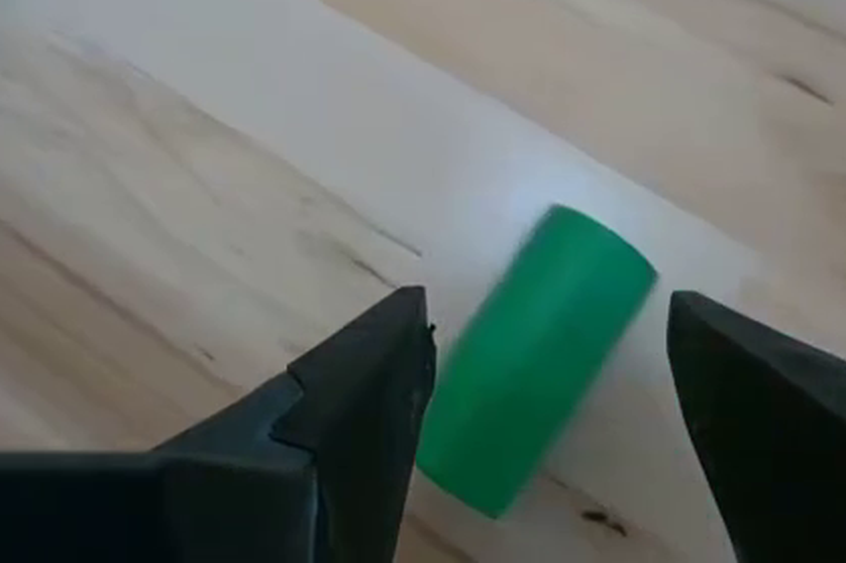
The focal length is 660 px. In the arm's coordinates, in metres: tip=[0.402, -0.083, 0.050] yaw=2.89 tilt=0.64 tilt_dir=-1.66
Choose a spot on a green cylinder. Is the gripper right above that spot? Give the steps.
Green cylinder: at (530, 356)
Spot straight below the gripper: (558, 326)
Offset right in the picture ≈ -0.006 m
Offset up in the picture ≈ -0.006 m
Picture right, in the arm's axes = (cos(yaw), sin(yaw)) = (cos(2.89), sin(2.89)) = (-0.969, 0.249)
Picture up, in the arm's axes = (-sin(yaw), cos(yaw)) = (-0.249, -0.969)
Move = offset right × picture right + offset up × picture up = -0.006 × (-0.969, 0.249) + (-0.006) × (-0.249, -0.969) = (0.007, 0.004) m
New position = tip + move = (0.402, -0.083) + (0.007, 0.004) = (0.409, -0.079) m
Distance to move = √(0.007² + 0.004²) = 0.008 m
Lined up (within 0.02 m)? 0.008 < 0.02, so yes
